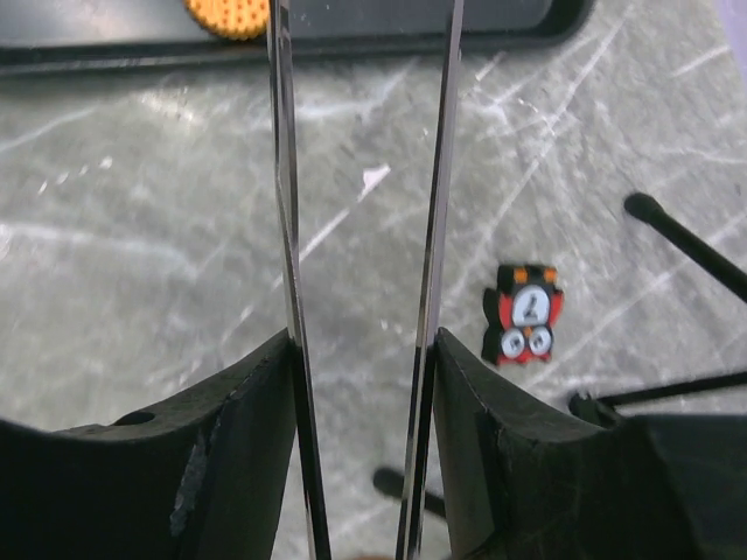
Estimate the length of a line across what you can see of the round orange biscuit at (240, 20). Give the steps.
True size ≈ 3.2 cm
Edge pixels: (196, 20), (267, 20)
Size in pixels = 267 - 196 = 71 px
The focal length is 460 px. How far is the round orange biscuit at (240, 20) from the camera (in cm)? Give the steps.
Distance = focal length × true size / size in pixels = 460 × 3.2 / 71 = 20.7 cm
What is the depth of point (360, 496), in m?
0.312
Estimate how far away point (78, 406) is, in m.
0.235
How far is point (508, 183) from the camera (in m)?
0.304
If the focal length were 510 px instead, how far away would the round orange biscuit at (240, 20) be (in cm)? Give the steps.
Distance = focal length × true size / size in pixels = 510 × 3.2 / 71 = 23.0 cm
